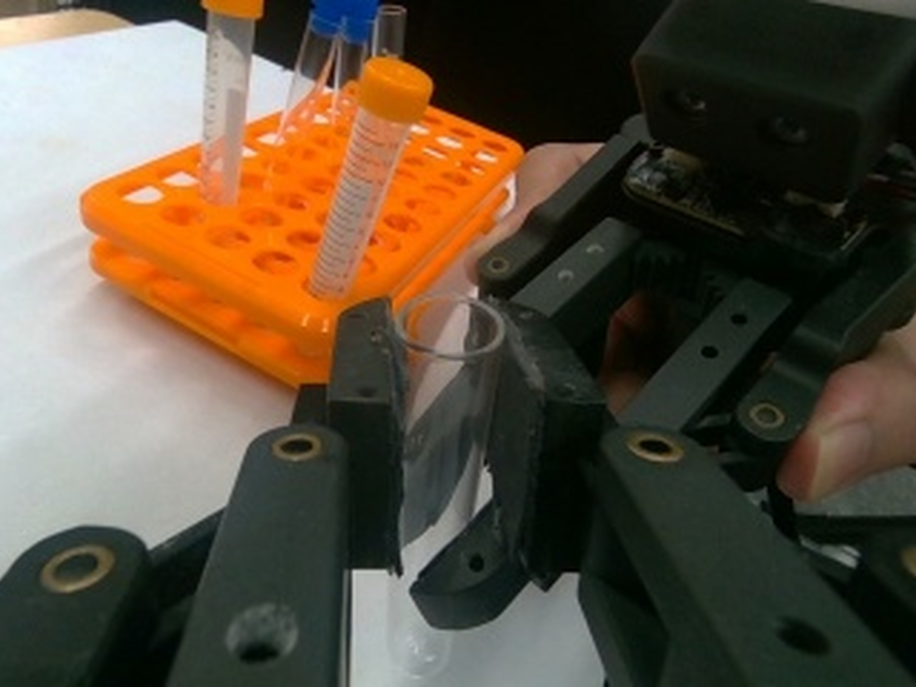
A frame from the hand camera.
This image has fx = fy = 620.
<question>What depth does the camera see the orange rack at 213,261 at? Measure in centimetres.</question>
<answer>22.7 centimetres</answer>
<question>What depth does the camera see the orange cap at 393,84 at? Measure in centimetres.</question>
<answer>17.4 centimetres</answer>
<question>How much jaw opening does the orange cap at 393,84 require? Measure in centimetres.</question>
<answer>2.0 centimetres</answer>
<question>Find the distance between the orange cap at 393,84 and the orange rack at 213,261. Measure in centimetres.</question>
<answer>9.4 centimetres</answer>
